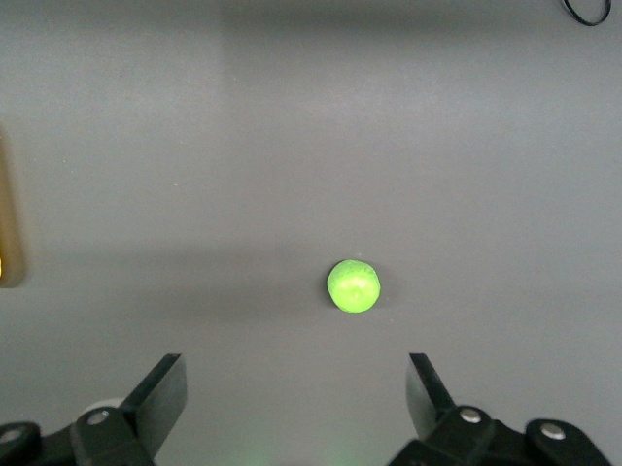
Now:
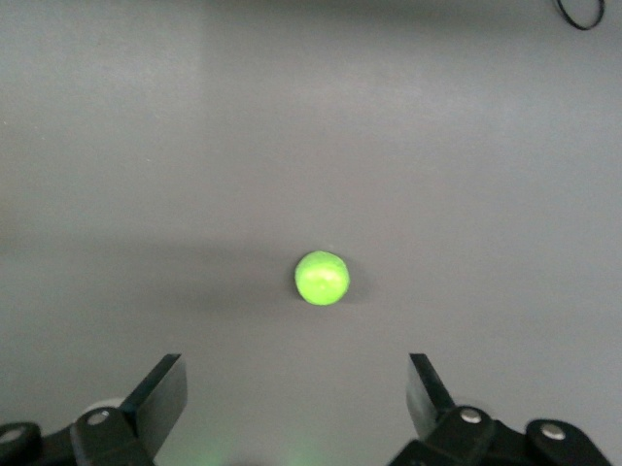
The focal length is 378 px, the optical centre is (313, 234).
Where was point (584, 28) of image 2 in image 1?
[592, 24]
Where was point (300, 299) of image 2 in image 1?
[335, 308]
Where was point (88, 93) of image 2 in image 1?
[113, 124]
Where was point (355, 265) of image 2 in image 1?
[384, 271]
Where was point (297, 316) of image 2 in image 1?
[330, 324]
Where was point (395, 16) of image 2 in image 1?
[407, 26]
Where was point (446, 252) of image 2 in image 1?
[471, 251]
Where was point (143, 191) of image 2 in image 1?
[172, 215]
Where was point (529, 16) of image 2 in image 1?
[537, 17]
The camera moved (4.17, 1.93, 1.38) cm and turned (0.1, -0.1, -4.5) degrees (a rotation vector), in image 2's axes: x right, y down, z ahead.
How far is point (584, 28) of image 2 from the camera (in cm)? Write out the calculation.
Match in image 1: (592, 24)
Lens distortion: small
Without the rotation = (592, 24) rotated by (-0.1, 0.1, 4.5) degrees = (608, 47)
Disparity in x = 608 - 584 = 24 px
Pixels from centre = 608 - 313 = 295 px
Depth = (focal length × move right - pixels from centre × move ahead) / disparity = (378 × 4.17 - 295 × 1.38) / 24 = (1576.26 - 407.1) / 24 = 1169.16 / 24 = 48.7 cm
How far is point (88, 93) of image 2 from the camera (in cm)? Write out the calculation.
Match in image 1: (113, 124)
Lens distortion: small
Without the rotation = (113, 124) rotated by (-0.1, 0.1, 4.5) degrees = (123, 110)
Disparity in x = 123 - 88 = 35 px
Pixels from centre = 123 - 313 = -190 px
Depth = (focal length × move right - pixels from centre × move ahead) / disparity = (378 × 4.17 - (-190) × 1.38) / 35 = (1576.26 - (-262.2)) / 35 = 1838.46 / 35 = 52.5 cm
